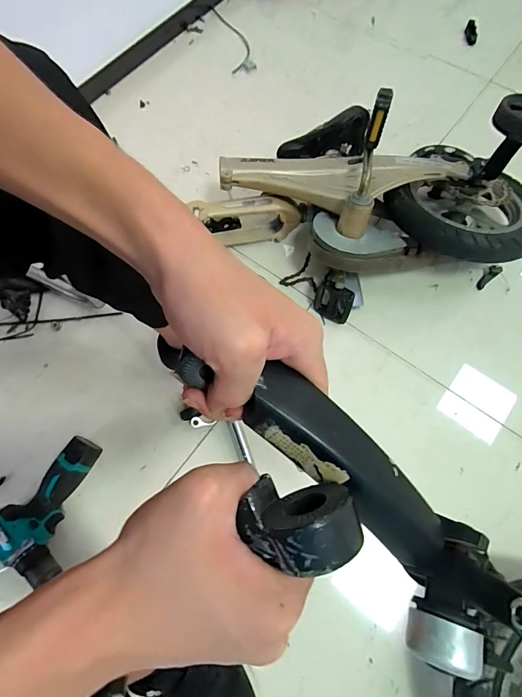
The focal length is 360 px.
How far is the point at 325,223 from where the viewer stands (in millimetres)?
658

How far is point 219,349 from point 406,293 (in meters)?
0.666

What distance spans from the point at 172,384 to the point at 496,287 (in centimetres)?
67.1

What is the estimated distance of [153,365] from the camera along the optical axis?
2.270ft

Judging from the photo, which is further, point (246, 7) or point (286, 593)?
point (246, 7)

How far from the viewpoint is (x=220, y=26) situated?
1009mm

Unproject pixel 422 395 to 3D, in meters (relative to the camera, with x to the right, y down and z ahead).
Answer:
(0.294, 0.086, 0.654)

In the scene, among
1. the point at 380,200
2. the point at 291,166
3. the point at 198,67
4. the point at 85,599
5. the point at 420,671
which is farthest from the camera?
the point at 198,67

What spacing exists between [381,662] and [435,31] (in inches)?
55.43

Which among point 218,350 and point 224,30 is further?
point 224,30

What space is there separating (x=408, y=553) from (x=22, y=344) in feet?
2.477

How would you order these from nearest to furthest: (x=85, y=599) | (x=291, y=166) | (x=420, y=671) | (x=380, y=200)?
(x=85, y=599), (x=420, y=671), (x=291, y=166), (x=380, y=200)

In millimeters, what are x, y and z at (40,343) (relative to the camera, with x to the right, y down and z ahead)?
(-434, -9, 711)

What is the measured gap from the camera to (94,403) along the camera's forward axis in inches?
26.69

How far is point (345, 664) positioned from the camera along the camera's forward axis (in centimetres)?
53.4

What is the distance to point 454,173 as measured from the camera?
0.637 meters

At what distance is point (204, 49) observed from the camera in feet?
3.228

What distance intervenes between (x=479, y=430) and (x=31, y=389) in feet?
2.701

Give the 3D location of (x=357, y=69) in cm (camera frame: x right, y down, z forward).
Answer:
(24.9, -71.8, 93.0)

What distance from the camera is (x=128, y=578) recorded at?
147 millimetres

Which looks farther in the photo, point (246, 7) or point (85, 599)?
point (246, 7)

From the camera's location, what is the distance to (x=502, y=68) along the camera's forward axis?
0.931 m

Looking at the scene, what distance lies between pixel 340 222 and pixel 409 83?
59.4 centimetres
